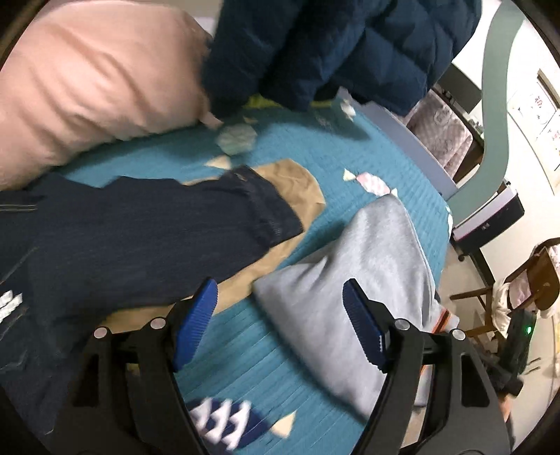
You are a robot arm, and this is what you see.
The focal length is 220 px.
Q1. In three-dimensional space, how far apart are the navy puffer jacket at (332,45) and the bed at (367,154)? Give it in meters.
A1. approx. 0.380 meters

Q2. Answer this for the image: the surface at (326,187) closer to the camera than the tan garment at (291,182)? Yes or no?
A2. no

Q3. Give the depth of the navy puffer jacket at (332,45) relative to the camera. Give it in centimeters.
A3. approx. 15.1 centimeters

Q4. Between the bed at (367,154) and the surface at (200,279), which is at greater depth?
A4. the bed at (367,154)

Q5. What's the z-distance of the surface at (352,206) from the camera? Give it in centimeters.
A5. approx. 35.4 centimeters

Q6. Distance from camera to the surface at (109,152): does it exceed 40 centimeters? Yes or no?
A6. no

